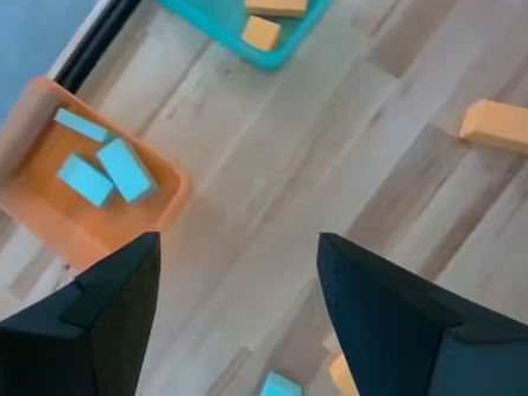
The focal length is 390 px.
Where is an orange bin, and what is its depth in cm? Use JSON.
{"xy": [82, 230], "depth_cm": 41.4}
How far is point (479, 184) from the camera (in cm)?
34.7
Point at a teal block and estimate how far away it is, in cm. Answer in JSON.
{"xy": [80, 175], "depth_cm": 40.3}
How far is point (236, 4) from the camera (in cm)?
40.4
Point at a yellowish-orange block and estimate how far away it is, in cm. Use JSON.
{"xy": [502, 126], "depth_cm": 32.1}
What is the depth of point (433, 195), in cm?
35.3
